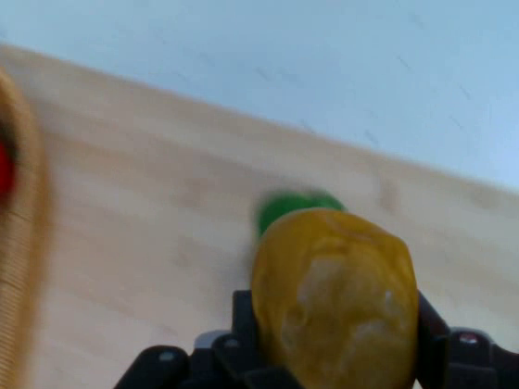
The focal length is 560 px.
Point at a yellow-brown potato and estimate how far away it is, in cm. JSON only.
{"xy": [335, 292], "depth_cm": 14.9}
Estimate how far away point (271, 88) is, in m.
0.45
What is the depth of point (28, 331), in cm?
38.5
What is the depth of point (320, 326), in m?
0.15
